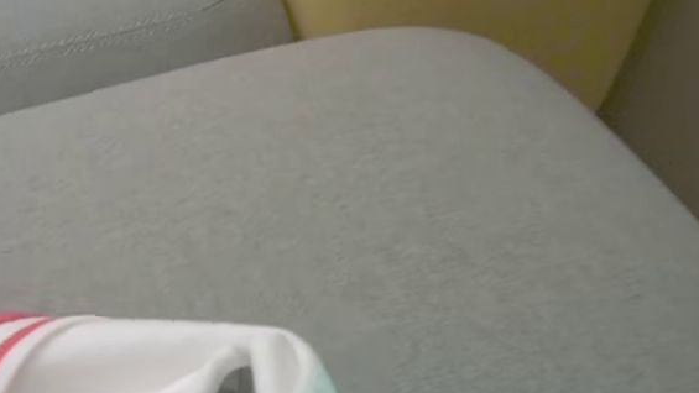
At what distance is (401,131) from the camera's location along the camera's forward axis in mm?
337

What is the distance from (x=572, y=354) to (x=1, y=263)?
24.3 centimetres

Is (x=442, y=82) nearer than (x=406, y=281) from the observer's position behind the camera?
No

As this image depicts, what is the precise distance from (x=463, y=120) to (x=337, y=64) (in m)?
0.09

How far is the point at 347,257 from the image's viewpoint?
267 mm

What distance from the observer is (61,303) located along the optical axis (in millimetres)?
239

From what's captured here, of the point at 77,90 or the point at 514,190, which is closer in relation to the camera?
the point at 514,190

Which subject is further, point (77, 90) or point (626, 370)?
point (77, 90)

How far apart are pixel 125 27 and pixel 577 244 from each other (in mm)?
367

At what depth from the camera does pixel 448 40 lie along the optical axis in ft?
1.38

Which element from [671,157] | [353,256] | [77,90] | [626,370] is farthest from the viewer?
[671,157]

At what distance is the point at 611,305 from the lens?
260 mm

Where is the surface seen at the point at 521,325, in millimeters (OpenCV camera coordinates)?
(68, 51, 248)

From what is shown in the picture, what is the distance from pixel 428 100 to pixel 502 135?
0.151 ft

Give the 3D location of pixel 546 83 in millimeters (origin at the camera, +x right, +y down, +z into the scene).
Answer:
(110, -62, 392)

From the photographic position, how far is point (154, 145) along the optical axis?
324 mm

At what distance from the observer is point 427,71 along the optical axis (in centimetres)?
38.5

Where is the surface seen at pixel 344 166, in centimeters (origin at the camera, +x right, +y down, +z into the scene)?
(-0.3, -1.4, 31.2)

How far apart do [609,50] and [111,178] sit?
480mm

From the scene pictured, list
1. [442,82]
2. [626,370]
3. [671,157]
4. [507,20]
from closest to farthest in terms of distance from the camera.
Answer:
[626,370] < [442,82] < [507,20] < [671,157]

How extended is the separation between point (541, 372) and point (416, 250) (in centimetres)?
7.3

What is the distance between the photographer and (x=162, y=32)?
1.617 feet

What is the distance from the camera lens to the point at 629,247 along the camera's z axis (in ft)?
0.94
